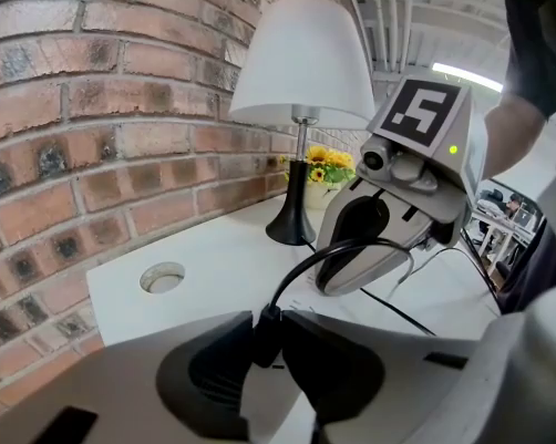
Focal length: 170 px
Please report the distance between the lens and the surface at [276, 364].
Estimated at 11.5 cm.
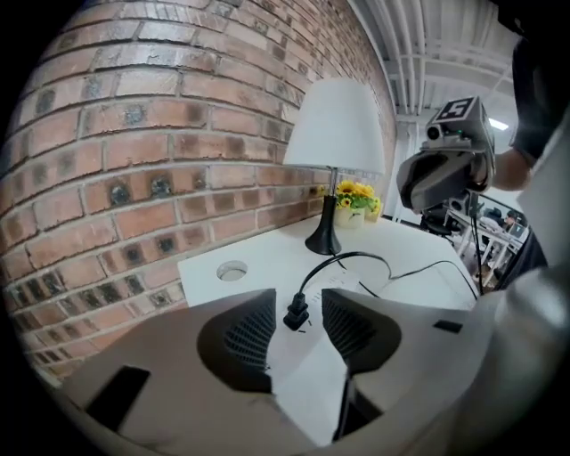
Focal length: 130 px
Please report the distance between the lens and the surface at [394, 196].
Estimated at 282.8 cm.
